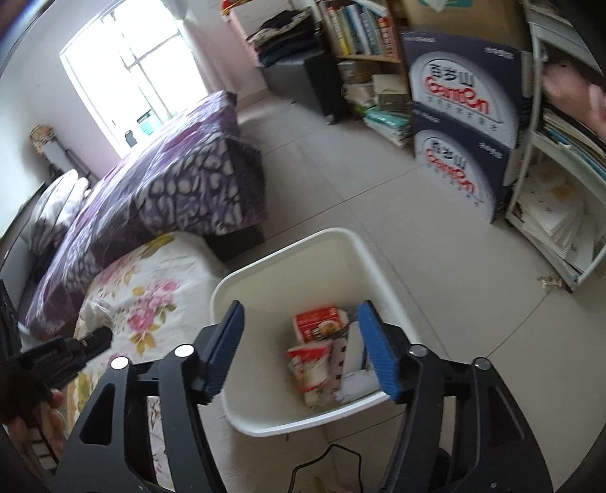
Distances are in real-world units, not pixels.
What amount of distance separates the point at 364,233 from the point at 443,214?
24.1 centimetres

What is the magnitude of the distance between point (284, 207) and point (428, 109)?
577 millimetres

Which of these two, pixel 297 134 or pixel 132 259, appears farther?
pixel 297 134

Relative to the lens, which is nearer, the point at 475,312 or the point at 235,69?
the point at 475,312

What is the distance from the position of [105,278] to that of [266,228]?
1.802ft

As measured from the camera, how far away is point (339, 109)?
1022 millimetres

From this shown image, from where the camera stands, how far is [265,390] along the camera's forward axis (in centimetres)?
30.3

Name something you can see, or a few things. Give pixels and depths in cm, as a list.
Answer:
- food packets (316, 351): 40.5 cm

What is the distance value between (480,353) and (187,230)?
74.8 centimetres

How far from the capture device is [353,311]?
0.431 m

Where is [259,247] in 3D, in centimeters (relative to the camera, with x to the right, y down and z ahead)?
(-13.7, 0.0, 72.9)

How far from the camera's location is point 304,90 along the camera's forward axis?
105.9 centimetres

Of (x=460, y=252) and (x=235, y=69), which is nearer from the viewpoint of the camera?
(x=460, y=252)

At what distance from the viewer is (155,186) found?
1.621 ft

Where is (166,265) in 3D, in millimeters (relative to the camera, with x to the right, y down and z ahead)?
(-281, 37, 419)

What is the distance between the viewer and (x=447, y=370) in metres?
0.065

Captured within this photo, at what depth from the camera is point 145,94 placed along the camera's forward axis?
64.65 inches

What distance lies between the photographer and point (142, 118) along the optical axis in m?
1.852
